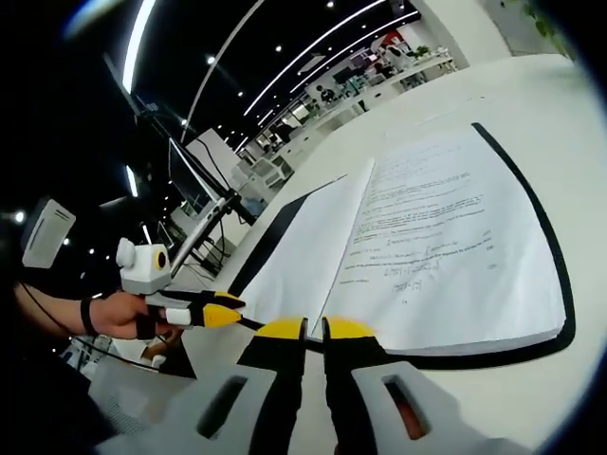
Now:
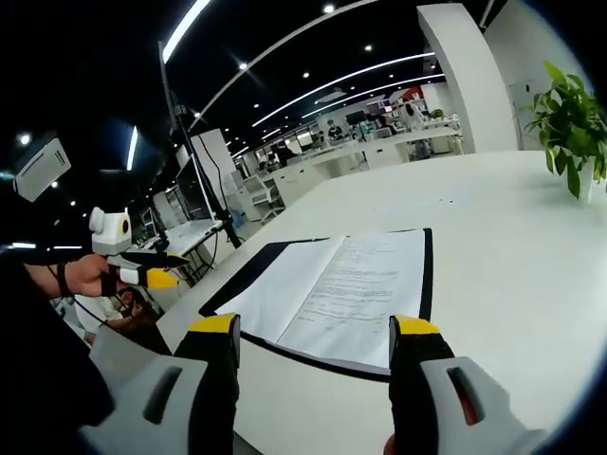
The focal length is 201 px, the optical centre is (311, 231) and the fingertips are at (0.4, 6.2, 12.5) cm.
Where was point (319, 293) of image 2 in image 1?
[364, 233]
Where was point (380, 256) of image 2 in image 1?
[437, 160]
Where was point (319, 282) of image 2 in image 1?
[358, 221]
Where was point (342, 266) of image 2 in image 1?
[386, 189]
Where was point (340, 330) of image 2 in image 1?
[423, 283]
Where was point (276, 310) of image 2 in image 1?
[306, 280]
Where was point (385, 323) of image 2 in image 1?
[500, 244]
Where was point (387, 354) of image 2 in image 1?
[540, 298]
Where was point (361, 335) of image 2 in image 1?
[468, 279]
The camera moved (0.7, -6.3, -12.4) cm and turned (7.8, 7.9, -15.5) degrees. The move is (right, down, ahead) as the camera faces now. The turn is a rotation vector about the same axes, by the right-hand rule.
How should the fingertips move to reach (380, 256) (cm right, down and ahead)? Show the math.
Same point in image 1: (437, 160)
Lens distortion: too large to triangulate
Estimated depth ≈ 35.6 cm
Right of the camera ≈ 13.0 cm
Down from the camera ≈ 4.6 cm
From the fingertips = (right, down, depth) - fingertips = (13.0, 4.6, 35.6) - (0.4, 6.2, 12.5) = (12.6, -1.6, 23.1) cm
Between the fingers? no
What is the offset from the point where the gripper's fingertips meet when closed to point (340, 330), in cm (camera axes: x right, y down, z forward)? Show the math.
Same point in image 1: (423, 283)
Lens distortion: too large to triangulate
Estimated depth ≈ 24.2 cm
Right of the camera ≈ 4.0 cm
Down from the camera ≈ 13.1 cm
From the fingertips = (right, down, depth) - fingertips = (4.0, 13.1, 24.2) - (0.4, 6.2, 12.5) = (3.6, 6.9, 11.7) cm
Between the fingers? no
